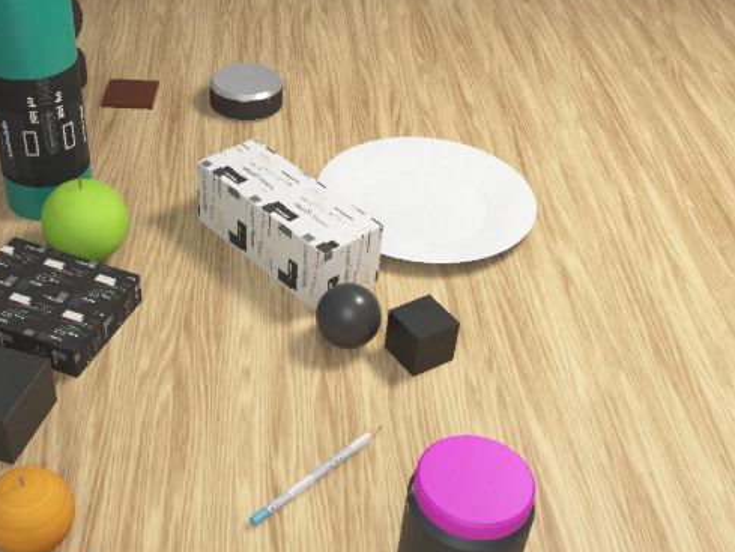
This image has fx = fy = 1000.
**Question:** Assess if the pen located at (x=311, y=477) is at a larger distance from the camera than the tile located at (x=130, y=94). (yes/no)
**Answer:** No

**Question:** Assess if the point at (x=15, y=355) is at a larger distance from the camera than the point at (x=35, y=143). (yes/no)
**Answer:** No

**Question:** Assess if the point at (x=3, y=364) is at a larger distance from the camera than the point at (x=450, y=176). (yes/no)
**Answer:** No

